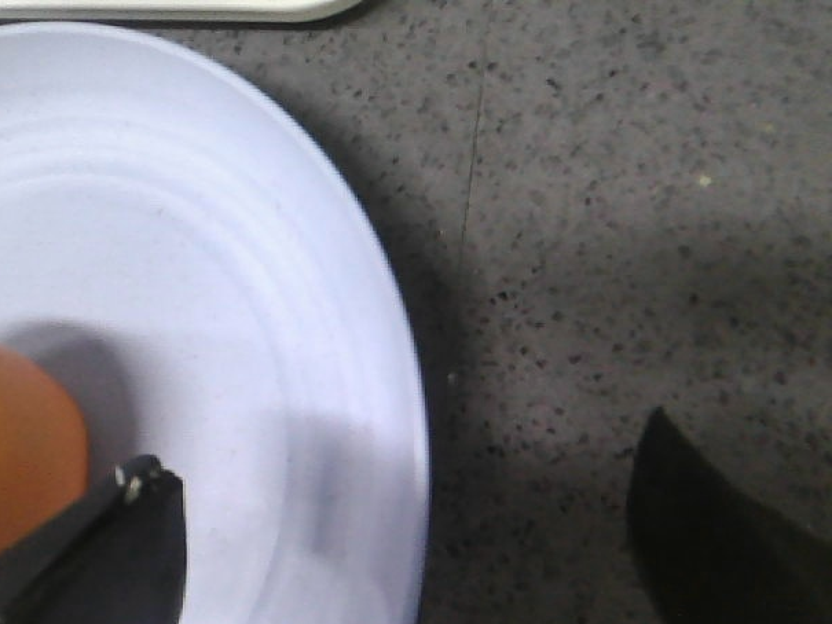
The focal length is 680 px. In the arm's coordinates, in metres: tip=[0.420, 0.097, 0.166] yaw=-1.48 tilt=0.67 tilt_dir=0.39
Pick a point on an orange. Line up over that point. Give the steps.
Orange: pixel (17, 425)
Where the gripper would land: (423, 499)
Gap right in the image: about -0.082 m
Gap up in the image: about 0.017 m
Image right, in the arm's axes = (cos(yaw), sin(yaw)) = (cos(-1.48), sin(-1.48)) = (0.091, -0.996)
Image up, in the arm's axes = (-sin(yaw), cos(yaw)) = (0.996, 0.091)
Move = gap right * image right + gap up * image up = -0.082 * (0.091, -0.996) + 0.017 * (0.996, 0.091) = (0.009, 0.083) m
Goal = tip + move = (0.420, 0.097) + (0.009, 0.083) = (0.429, 0.180) m
Length of the move = sqrt(0.009^2 + 0.083^2) = 0.083 m
Lined up already (within 0.02 m)? 0.083 >= 0.02, so no
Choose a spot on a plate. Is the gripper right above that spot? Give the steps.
Plate: pixel (158, 239)
Where the gripper would land: (423, 499)
Gap right in the image: about -0.075 m
Gap up in the image: about 0.070 m
Image right, in the arm's axes = (cos(yaw), sin(yaw)) = (cos(-1.48), sin(-1.48)) = (0.091, -0.996)
Image up, in the arm's axes = (-sin(yaw), cos(yaw)) = (0.996, 0.091)
Move = gap right * image right + gap up * image up = -0.075 * (0.091, -0.996) + 0.070 * (0.996, 0.091) = (0.063, 0.081) m
Goal = tip + move = (0.420, 0.097) + (0.063, 0.081) = (0.483, 0.178) m
Length of the move = sqrt(0.063^2 + 0.081^2) = 0.103 m
Lined up (within 0.02 m)? 0.103 >= 0.02, so no
